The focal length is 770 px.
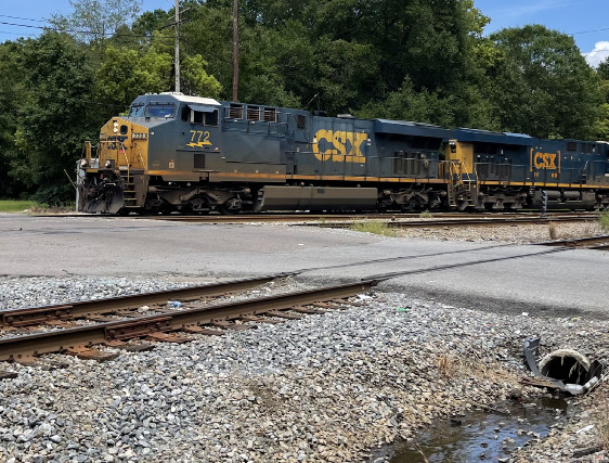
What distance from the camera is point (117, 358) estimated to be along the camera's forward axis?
6.70 meters

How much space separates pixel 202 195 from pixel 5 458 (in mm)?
19479

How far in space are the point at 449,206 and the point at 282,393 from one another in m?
25.8

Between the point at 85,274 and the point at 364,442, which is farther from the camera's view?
the point at 85,274

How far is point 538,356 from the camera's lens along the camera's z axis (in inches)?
325

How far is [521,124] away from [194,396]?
59.6m

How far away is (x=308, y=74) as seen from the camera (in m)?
47.5

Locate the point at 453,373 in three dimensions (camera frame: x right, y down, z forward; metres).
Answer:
(1.48, 1.40, 7.60)

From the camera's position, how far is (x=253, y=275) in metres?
11.7

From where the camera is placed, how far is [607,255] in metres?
14.8

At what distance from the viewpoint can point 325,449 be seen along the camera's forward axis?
581 cm

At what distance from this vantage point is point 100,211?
24.1m

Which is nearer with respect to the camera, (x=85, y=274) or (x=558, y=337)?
(x=558, y=337)

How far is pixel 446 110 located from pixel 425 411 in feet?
141

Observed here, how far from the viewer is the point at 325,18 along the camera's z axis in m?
49.5

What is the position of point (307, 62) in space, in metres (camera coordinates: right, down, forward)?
(0.18, -10.52, 47.08)

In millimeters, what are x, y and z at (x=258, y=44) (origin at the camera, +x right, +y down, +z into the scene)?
(-2871, -11703, 47669)

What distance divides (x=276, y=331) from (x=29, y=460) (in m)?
3.36

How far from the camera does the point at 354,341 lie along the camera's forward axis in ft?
25.7

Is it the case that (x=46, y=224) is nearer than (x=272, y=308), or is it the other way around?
(x=272, y=308)

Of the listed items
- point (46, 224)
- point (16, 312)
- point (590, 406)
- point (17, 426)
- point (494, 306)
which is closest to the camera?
point (17, 426)

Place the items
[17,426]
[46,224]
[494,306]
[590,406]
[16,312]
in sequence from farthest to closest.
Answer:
[46,224] > [494,306] > [16,312] > [590,406] > [17,426]

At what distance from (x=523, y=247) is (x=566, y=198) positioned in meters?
20.1
